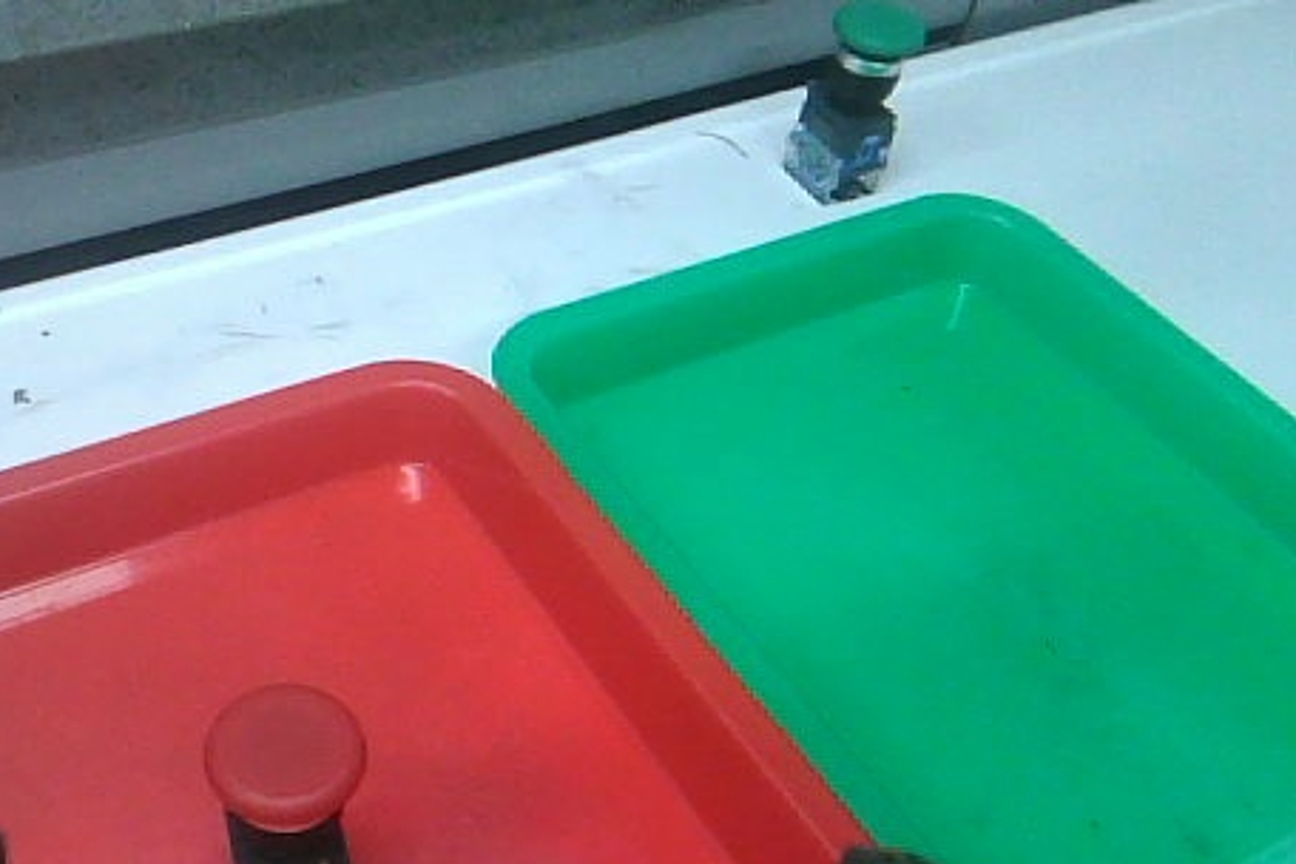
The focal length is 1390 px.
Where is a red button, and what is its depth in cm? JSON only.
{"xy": [285, 751], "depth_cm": 32.3}
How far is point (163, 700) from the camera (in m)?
0.421
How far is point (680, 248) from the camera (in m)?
0.594
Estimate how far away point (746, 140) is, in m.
0.654
